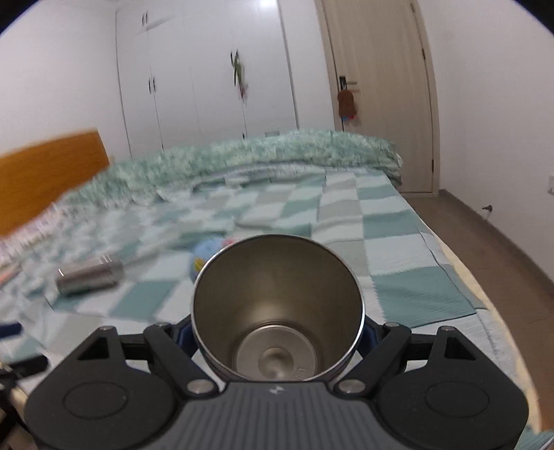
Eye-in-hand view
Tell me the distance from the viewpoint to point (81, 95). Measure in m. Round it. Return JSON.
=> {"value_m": 1.4}
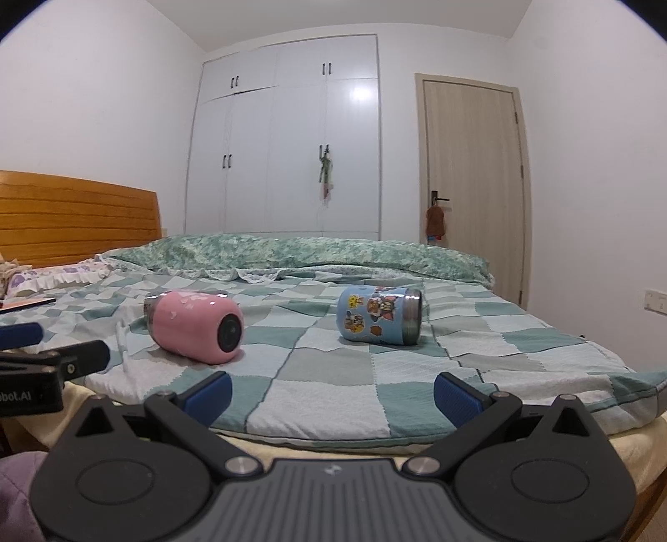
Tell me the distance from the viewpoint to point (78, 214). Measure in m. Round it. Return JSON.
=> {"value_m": 1.3}
